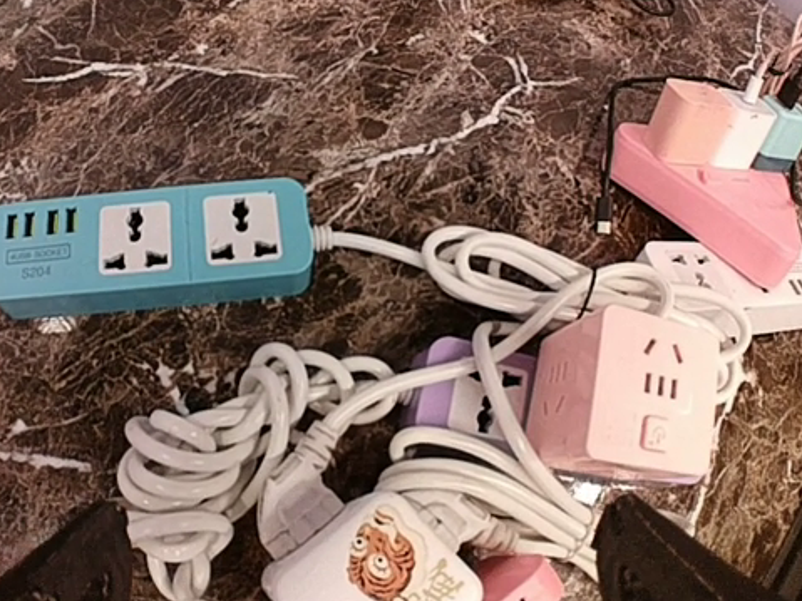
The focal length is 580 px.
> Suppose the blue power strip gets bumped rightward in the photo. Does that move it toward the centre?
yes
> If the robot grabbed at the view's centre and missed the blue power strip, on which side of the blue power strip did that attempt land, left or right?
right
